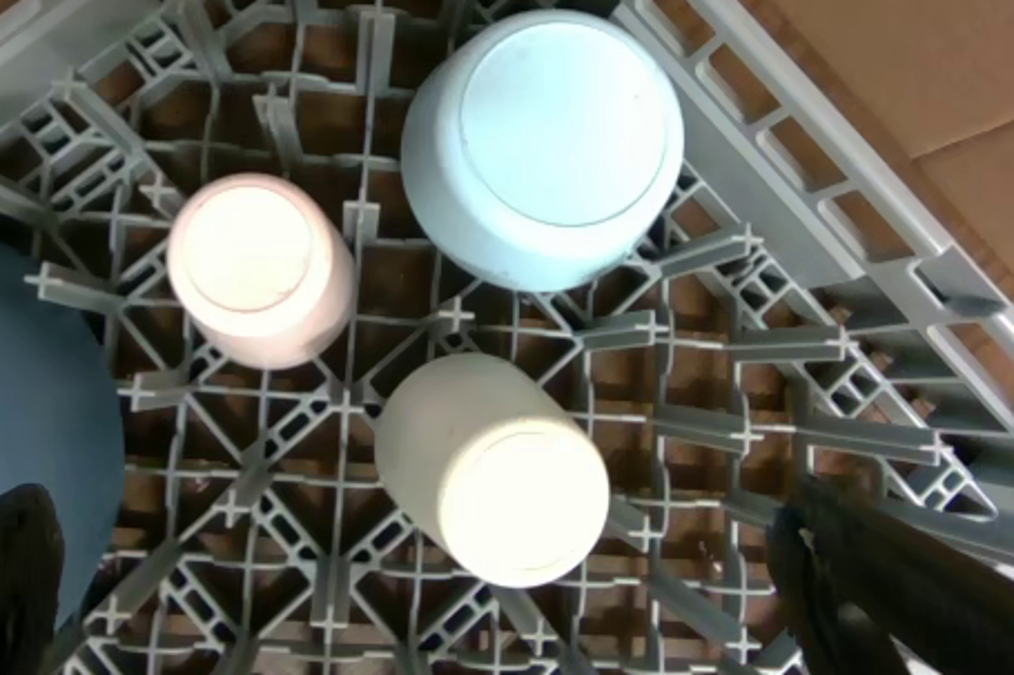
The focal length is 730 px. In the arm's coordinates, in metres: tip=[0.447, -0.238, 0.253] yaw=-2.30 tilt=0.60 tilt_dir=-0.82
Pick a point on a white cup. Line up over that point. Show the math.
White cup: pixel (491, 471)
Going straight down, the gripper lands at: (372, 445)
Offset right in the picture ≈ 0.036 m
Offset up in the picture ≈ -0.003 m
Picture right, in the arm's axes = (cos(yaw), sin(yaw)) = (cos(-2.30), sin(-2.30)) = (-0.666, -0.746)
Picture up, in the arm's axes = (-sin(yaw), cos(yaw)) = (0.746, -0.666)
Move = offset right · picture right + offset up · picture up = 0.036 · (-0.666, -0.746) + (-0.003) · (0.746, -0.666) = (-0.026, -0.025) m
Target = tip + move = (0.447, -0.238) + (-0.026, -0.025) = (0.421, -0.263) m
Length of the move = √((-0.026)² + (-0.025)²) = 0.036 m
Lined up to begin with (within 0.02 m)? 0.036 ≥ 0.02, so no
